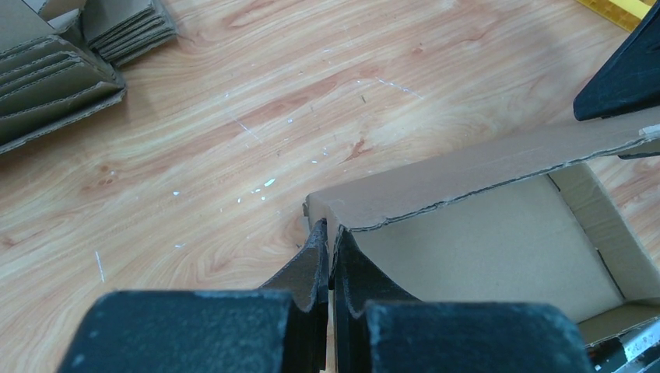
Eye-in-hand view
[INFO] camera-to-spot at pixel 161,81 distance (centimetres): 27.5
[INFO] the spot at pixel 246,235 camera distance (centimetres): 24.7
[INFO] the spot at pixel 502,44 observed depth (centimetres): 31.0
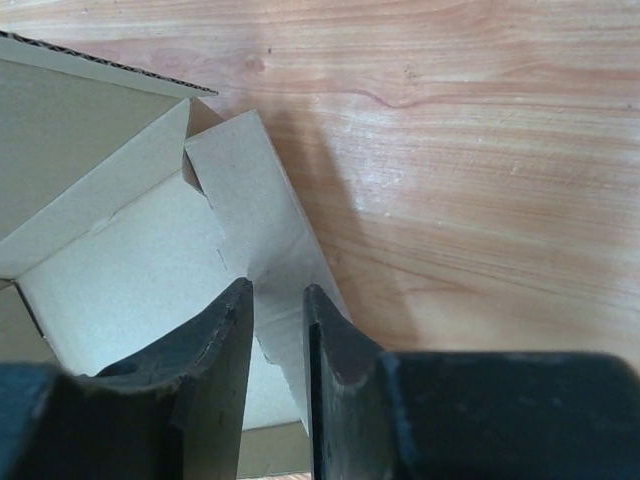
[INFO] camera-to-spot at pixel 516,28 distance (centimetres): 12.7
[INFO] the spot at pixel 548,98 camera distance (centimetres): 12.8
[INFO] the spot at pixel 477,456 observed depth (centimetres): 3.1
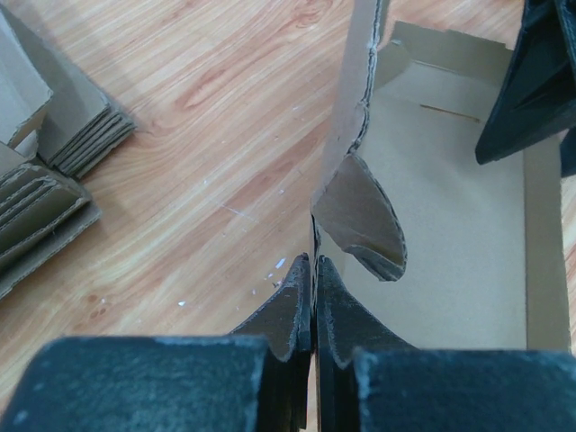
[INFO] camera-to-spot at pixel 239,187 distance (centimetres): 29.1
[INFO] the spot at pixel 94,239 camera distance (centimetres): 27.8
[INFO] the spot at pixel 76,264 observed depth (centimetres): 27.2
